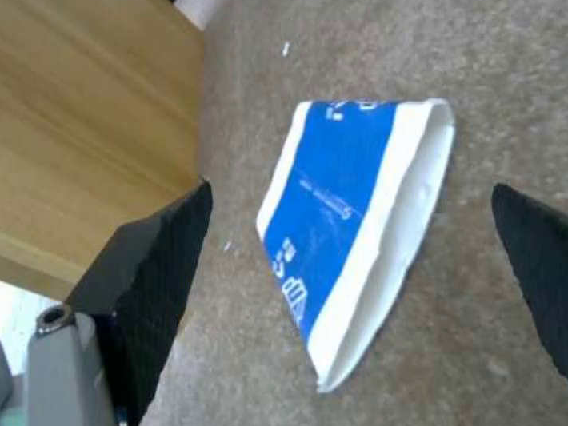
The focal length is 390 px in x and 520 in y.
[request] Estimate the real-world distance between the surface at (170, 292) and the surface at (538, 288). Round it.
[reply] Going straight from the surface at (170, 292) to the surface at (538, 288) covers 10 cm.
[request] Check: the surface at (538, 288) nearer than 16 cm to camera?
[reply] yes
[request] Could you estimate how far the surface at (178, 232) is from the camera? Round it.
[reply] From the viewpoint of this photo, the surface at (178, 232) is 11 cm away.
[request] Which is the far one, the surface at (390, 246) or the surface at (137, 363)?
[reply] Depth comparison of the surface at (390, 246) and the surface at (137, 363): the farther is the surface at (390, 246).
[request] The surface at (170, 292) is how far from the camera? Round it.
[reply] The depth of the surface at (170, 292) is 10 cm.
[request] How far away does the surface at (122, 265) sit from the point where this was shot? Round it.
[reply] Judging by eye, the surface at (122, 265) is 9 cm from the camera.
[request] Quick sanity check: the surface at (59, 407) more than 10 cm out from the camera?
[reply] no
